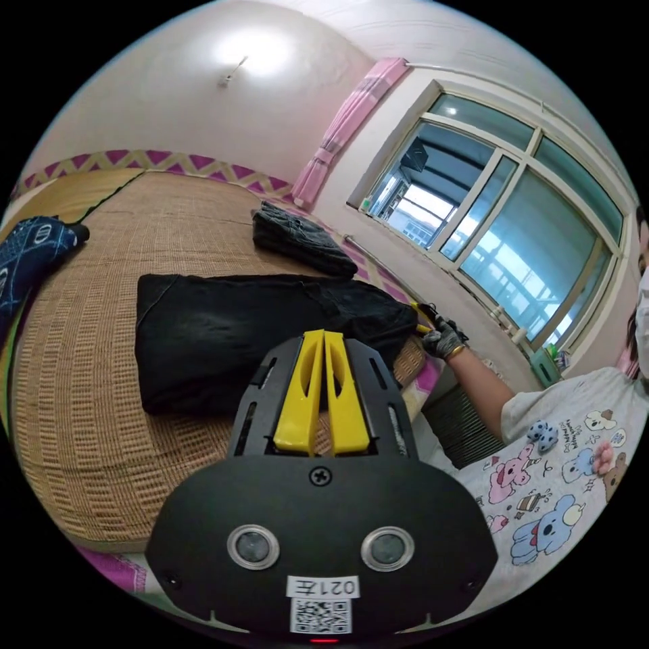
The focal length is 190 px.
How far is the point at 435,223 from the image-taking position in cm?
324.5

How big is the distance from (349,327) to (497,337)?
1.029 m

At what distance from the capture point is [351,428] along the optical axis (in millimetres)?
66

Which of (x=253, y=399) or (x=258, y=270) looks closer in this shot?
(x=253, y=399)

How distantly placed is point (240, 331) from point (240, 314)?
40 mm

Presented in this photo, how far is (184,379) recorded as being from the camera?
14.7 centimetres

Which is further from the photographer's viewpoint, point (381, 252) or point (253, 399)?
point (381, 252)

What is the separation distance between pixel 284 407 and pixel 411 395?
37.9cm

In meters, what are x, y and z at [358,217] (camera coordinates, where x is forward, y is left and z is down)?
(1.330, -0.231, -0.877)

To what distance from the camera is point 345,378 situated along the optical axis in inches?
3.42

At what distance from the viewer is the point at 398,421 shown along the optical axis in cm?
6.9

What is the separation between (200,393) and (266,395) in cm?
12.5

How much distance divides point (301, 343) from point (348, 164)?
1910mm

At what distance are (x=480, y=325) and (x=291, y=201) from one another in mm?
2056

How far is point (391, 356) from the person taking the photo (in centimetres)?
41.4

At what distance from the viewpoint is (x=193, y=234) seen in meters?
0.390

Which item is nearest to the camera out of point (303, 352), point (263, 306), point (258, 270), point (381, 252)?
point (303, 352)

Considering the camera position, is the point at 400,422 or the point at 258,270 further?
the point at 258,270

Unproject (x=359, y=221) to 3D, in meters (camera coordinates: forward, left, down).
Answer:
(1.323, -0.239, -0.835)

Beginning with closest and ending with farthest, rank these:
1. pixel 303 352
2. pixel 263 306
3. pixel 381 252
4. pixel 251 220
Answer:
1. pixel 303 352
2. pixel 263 306
3. pixel 251 220
4. pixel 381 252

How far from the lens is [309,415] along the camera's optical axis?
2.78 inches

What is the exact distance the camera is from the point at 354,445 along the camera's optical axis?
61 mm

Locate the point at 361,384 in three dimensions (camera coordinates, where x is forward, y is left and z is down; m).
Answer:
(0.084, -0.015, 0.025)
